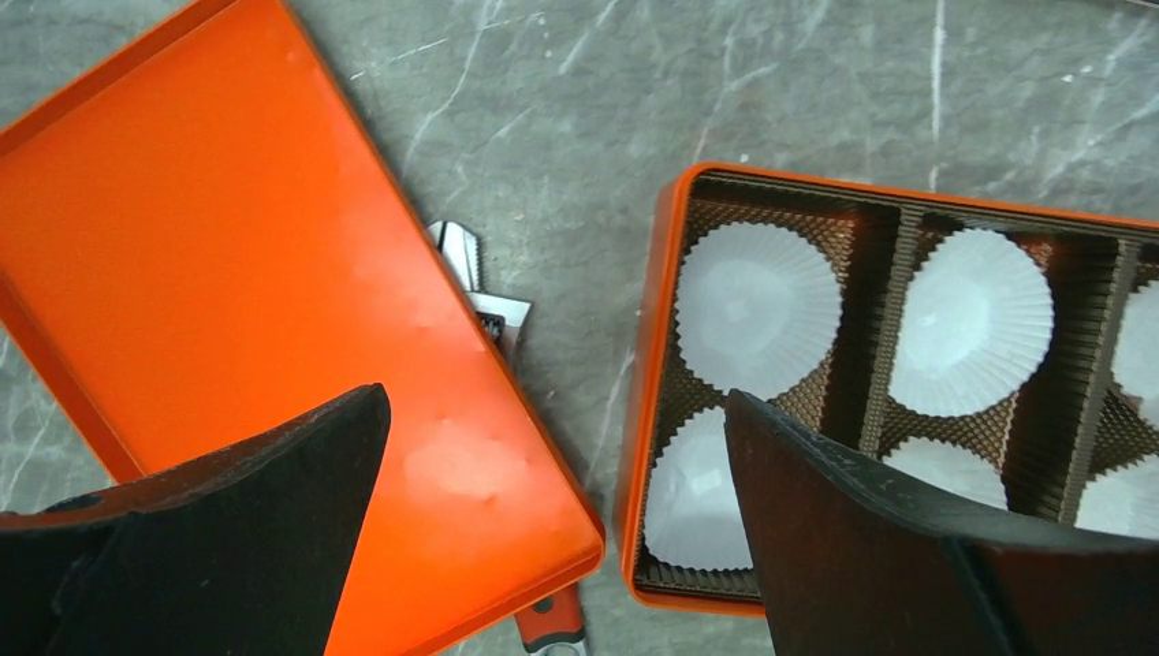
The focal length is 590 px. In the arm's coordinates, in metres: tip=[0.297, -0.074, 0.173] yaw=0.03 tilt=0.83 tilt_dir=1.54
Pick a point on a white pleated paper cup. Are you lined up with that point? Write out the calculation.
White pleated paper cup: pixel (979, 304)
Spot straight below the gripper: (547, 347)
Offset right in the picture ≈ 0.223 m
Offset up in the picture ≈ 0.024 m
Picture right, in the arm's axes = (cos(yaw), sin(yaw)) = (cos(0.03), sin(0.03)) = (1.000, 0.030)
Picture up, in the arm's axes = (-sin(yaw), cos(yaw)) = (-0.030, 1.000)
Move = offset right * picture right + offset up * picture up = 0.223 * (1.000, 0.030) + 0.024 * (-0.030, 1.000) = (0.222, 0.031) m
New position = tip + move = (0.297, -0.074) + (0.222, 0.031) = (0.519, -0.043) m
Distance to move = sqrt(0.222^2 + 0.031^2) = 0.224 m
Lined up (within 0.02 m)? 0.224 >= 0.02, so no
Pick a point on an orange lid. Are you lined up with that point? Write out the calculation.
Orange lid: pixel (227, 287)
Spot straight below the gripper: (547, 347)
Offset right in the picture ≈ -0.161 m
Offset up in the picture ≈ 0.030 m
Picture right, in the arm's axes = (cos(yaw), sin(yaw)) = (cos(0.03), sin(0.03)) = (1.000, 0.030)
Picture up, in the arm's axes = (-sin(yaw), cos(yaw)) = (-0.030, 1.000)
Move = offset right * picture right + offset up * picture up = -0.161 * (1.000, 0.030) + 0.030 * (-0.030, 1.000) = (-0.162, 0.025) m
New position = tip + move = (0.297, -0.074) + (-0.162, 0.025) = (0.135, -0.049) m
Distance to move = sqrt((-0.162)^2 + 0.025^2) = 0.164 m
Lined up (within 0.02 m)? 0.164 >= 0.02, so no
